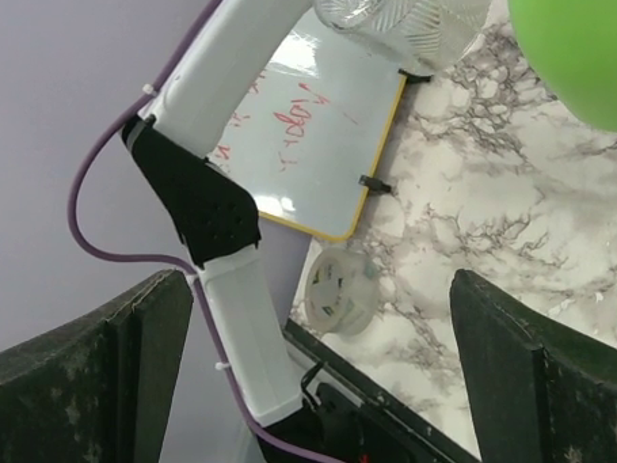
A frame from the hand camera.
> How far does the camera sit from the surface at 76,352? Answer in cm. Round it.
9 cm
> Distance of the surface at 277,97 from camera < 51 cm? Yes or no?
No
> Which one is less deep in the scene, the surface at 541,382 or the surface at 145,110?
The surface at 541,382
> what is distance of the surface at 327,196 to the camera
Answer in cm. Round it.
70 cm
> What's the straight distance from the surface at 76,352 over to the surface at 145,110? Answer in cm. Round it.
36 cm
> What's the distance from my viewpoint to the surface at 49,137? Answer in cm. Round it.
70 cm
